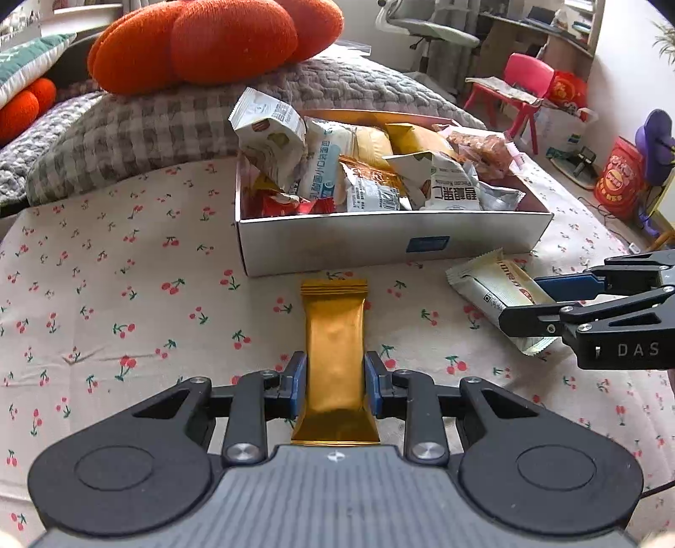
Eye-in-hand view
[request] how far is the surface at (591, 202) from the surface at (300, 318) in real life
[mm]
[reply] 1554 millimeters
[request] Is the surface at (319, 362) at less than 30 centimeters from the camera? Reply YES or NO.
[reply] YES
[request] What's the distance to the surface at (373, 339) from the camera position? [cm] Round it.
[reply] 18 centimeters
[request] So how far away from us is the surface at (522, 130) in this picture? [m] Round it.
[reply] 1.32 meters
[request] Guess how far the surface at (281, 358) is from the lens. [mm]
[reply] 172 millimeters
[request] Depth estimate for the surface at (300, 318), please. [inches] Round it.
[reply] 7 inches
